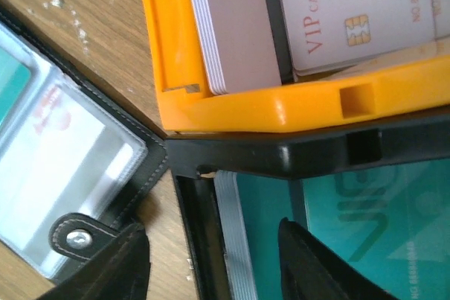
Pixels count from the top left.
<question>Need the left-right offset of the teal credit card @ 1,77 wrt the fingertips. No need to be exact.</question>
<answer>It comes to 10 cm to the left.</answer>
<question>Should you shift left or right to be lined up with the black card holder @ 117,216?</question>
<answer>My answer: left.</answer>
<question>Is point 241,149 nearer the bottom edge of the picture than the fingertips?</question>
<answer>No.</answer>
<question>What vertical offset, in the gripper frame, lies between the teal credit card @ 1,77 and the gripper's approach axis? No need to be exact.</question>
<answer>Roughly 4 cm up.</answer>
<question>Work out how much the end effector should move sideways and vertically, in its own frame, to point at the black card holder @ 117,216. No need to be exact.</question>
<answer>Move 5 cm to the left and 3 cm down.</answer>
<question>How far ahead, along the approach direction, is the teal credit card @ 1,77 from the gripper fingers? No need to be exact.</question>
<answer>Approx. 7 cm.</answer>
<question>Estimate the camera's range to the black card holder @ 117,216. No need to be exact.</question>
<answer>About 15 cm.</answer>
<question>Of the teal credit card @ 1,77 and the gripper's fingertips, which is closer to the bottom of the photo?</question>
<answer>The gripper's fingertips are closer to the bottom edge than the teal credit card @ 1,77.</answer>
